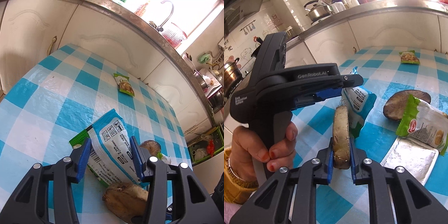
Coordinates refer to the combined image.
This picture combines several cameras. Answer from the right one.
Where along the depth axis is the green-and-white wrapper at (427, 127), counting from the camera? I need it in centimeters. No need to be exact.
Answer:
Roughly 9 cm.
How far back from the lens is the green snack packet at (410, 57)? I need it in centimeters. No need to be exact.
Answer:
Roughly 22 cm.
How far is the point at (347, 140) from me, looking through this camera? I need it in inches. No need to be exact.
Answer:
Roughly 4 in.
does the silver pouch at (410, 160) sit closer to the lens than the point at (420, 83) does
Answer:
Yes.
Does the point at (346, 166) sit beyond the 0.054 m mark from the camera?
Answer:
Yes.
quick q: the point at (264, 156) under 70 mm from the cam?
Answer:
No.
